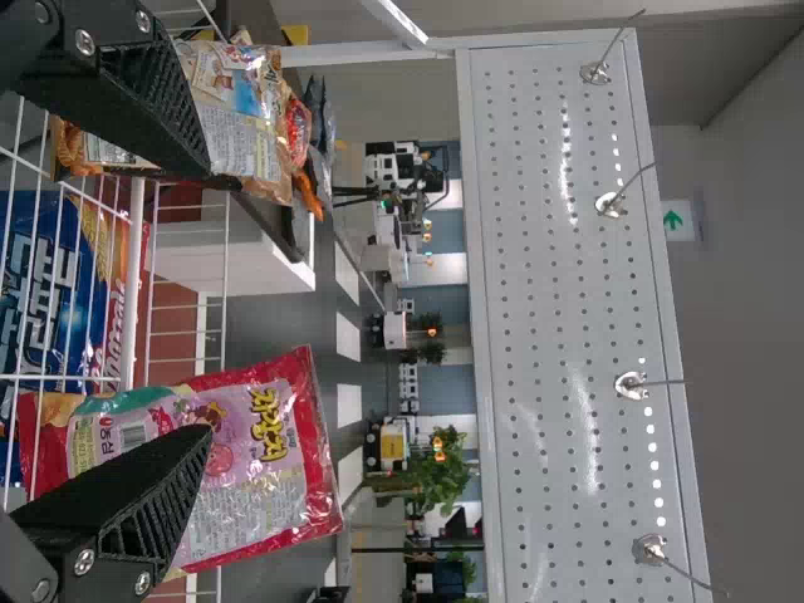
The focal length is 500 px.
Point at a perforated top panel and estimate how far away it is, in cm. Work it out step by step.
Position in the image: (565, 303)
Opposite edges: (471, 327), (675, 314)
Size in the image = sqrt((675 - 471)**2 + (327 - 314)**2) = 204 px
Physical size ~ 19.5 cm
Depth = focal length * physical size / size in the image = 500 * 19.5 / 204 = 47.8 cm
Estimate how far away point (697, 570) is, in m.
0.437
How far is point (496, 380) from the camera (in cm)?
46.8
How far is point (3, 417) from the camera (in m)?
0.414
